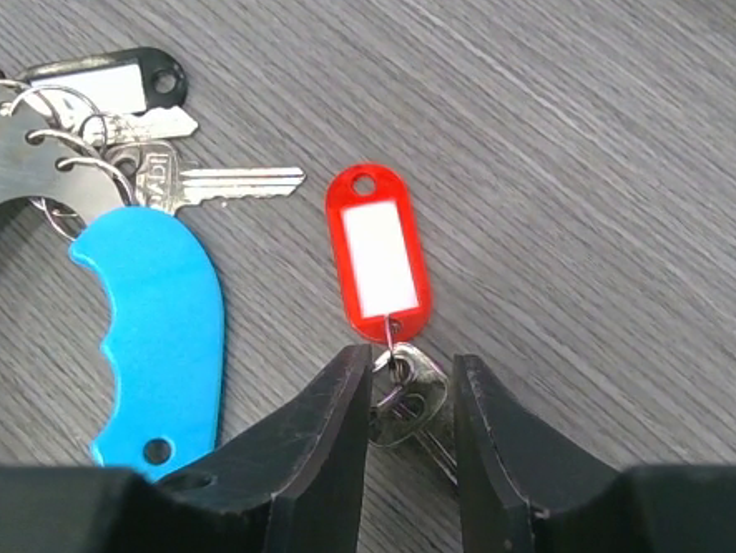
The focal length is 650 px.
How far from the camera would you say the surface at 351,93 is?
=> Approximately 18 cm.
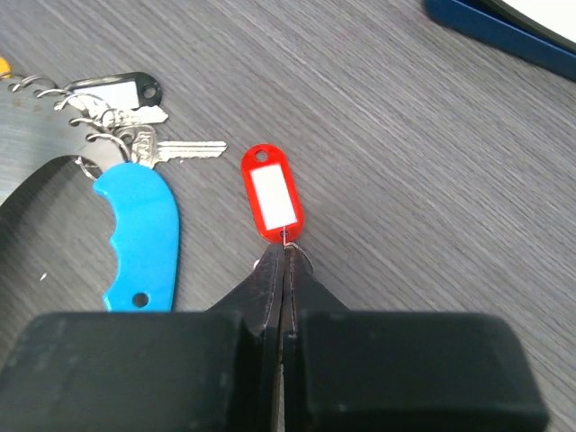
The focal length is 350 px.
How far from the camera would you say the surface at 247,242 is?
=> Approximately 16 cm.
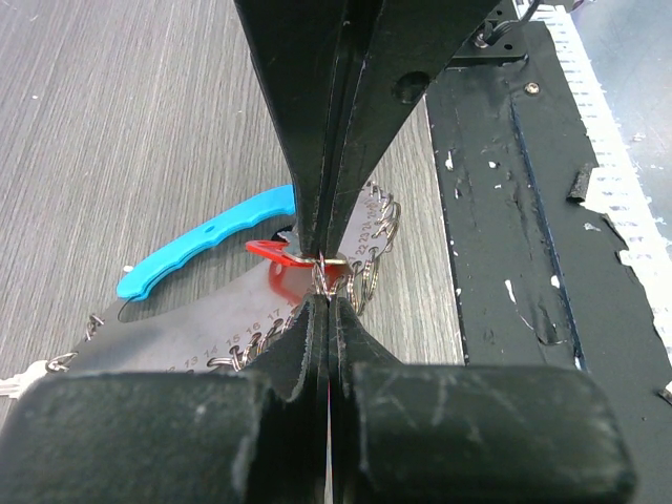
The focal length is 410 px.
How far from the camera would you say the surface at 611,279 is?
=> Approximately 23 cm.
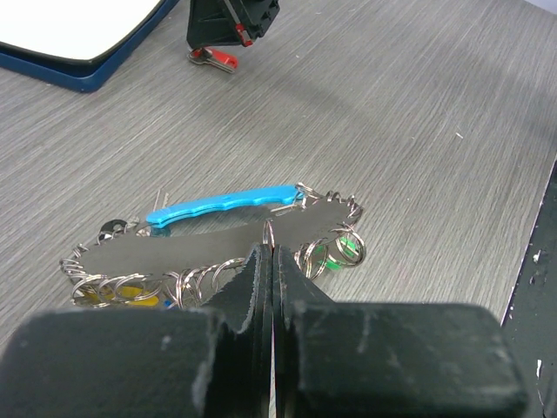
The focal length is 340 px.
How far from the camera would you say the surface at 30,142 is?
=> Approximately 28 cm.
